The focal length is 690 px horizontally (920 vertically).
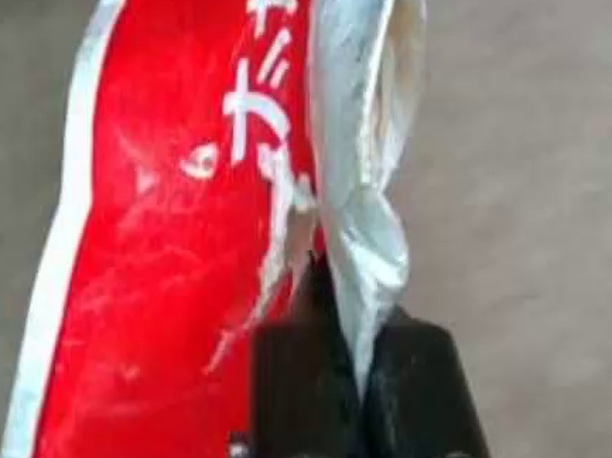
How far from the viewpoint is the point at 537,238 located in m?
0.283

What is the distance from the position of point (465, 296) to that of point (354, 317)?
0.477 feet

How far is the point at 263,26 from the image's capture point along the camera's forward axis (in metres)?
0.163

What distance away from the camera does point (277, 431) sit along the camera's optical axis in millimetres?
104

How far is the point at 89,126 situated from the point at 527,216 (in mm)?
187

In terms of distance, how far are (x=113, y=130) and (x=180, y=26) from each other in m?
0.025

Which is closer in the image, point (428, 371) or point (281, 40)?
point (428, 371)

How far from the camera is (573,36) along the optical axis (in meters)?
0.370

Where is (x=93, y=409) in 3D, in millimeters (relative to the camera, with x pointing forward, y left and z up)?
(151, 47, -30)

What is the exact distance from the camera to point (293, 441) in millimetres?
102

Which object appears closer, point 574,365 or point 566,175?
point 574,365

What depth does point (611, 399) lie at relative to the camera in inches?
9.84

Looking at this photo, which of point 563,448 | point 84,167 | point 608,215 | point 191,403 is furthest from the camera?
point 608,215

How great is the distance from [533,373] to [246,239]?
138 mm

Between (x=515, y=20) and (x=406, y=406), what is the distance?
11.40 inches

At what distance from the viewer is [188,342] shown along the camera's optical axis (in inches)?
5.94

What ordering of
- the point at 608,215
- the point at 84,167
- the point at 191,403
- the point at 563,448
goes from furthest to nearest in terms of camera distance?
the point at 608,215 > the point at 563,448 > the point at 84,167 > the point at 191,403

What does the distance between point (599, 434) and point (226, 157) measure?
159 mm

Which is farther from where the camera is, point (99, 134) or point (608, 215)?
point (608, 215)

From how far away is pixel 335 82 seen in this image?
124 millimetres

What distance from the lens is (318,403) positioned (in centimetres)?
10.9

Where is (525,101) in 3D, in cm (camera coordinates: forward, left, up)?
(33.0, -10.2, 4.4)

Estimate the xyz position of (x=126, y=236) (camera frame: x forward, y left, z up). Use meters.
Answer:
(0.162, 0.042, -0.002)
